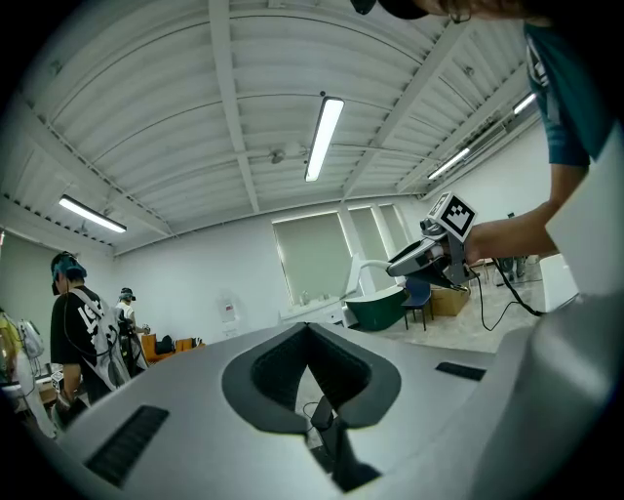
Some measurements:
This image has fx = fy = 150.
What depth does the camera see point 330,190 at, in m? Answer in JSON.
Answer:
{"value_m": 3.393}
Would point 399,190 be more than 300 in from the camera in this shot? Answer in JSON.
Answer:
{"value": false}
